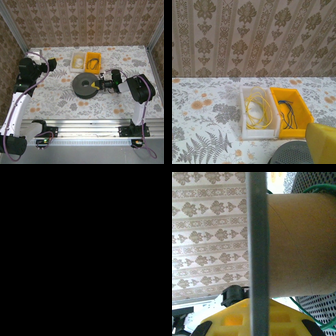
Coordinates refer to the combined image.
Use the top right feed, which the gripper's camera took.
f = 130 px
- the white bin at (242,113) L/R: Right.
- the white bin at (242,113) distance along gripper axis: 266 mm.
